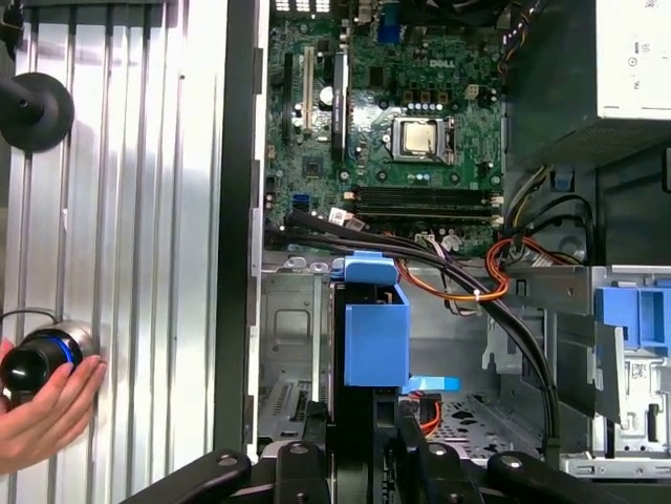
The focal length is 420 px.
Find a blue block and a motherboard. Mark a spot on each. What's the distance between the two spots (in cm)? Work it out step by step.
Blue block: pixel (640, 310), depth ≈ 26.8 cm
Motherboard: pixel (385, 107), depth ≈ 42.7 cm
Offset across the image ≈ 24.0 cm
Depth offset = 42.7 - 26.8 = 15.9 cm
Distance = √(offset across the image² + depth offset²) = √(24.0² + 15.9²) = 28.8 cm
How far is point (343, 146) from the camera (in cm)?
35.8
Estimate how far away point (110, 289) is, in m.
0.43
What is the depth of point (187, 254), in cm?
43.5
